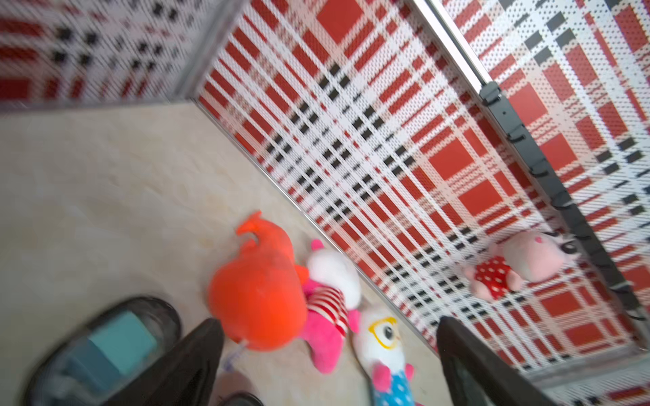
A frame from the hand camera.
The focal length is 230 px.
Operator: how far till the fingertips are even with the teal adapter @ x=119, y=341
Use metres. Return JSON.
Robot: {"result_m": 0.062}
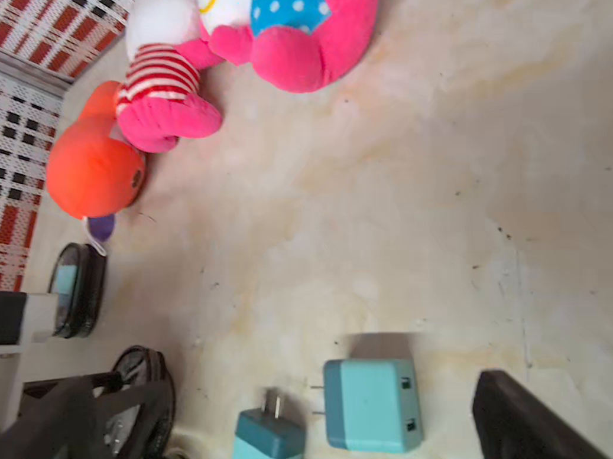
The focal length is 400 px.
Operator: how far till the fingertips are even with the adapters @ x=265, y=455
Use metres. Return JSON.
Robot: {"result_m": 0.084}
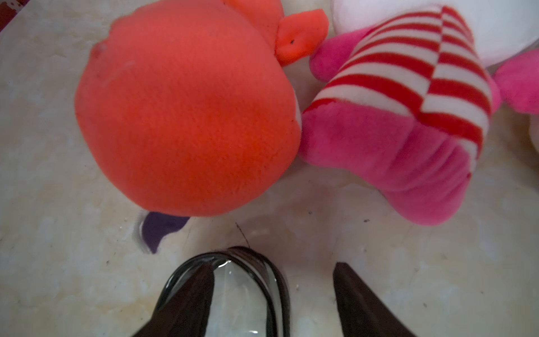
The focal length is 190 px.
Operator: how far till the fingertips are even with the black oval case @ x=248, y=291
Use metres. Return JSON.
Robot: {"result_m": 0.021}
